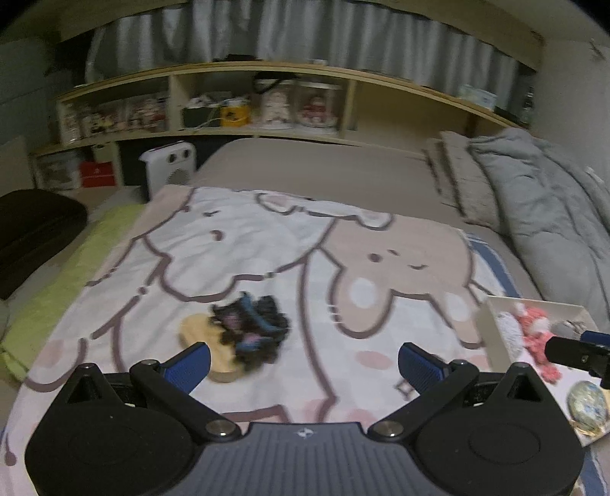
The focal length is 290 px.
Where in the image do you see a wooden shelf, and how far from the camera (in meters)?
(259, 73), 0.878 meters

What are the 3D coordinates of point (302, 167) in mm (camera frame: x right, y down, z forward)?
(-5, -326, 794)

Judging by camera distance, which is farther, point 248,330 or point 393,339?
point 393,339

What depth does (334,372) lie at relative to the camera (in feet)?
1.03

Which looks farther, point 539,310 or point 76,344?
point 539,310

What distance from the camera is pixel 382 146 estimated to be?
1.04m

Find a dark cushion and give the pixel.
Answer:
[34, 233]

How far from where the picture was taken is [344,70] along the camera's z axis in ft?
2.67

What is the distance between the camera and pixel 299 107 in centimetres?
101.3

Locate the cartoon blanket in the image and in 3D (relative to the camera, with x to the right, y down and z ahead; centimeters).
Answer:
(267, 252), at (-6.1, -4.3, 46.4)

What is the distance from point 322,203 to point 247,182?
21.3 centimetres

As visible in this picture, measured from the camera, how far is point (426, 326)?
385 mm

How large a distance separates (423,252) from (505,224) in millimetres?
401

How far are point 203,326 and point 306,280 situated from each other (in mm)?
173

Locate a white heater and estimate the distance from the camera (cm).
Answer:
(170,170), 92.3 cm

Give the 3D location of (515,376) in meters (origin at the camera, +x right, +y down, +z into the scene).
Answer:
(0.073, 0.034, 0.075)

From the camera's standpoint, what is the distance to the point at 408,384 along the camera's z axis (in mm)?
311

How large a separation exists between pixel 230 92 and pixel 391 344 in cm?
124.8

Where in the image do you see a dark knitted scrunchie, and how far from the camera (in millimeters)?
(252,328), 286 millimeters

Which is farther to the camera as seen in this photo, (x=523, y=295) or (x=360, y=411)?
(x=523, y=295)

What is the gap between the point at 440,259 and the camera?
0.51 meters

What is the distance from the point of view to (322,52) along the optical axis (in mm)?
998
